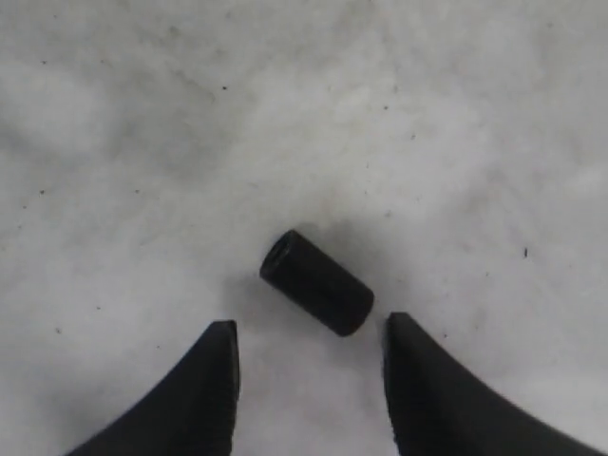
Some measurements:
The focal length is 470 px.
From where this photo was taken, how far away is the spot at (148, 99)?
14.5 cm
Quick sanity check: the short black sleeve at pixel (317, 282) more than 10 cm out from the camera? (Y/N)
Y
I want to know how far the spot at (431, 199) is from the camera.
15.8 cm
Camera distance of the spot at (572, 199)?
16.0 cm
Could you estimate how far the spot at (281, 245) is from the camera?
15.5 cm
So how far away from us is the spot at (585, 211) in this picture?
16.2 cm
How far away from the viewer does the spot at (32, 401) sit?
17.7 cm
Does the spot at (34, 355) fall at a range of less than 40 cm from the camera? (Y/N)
Y
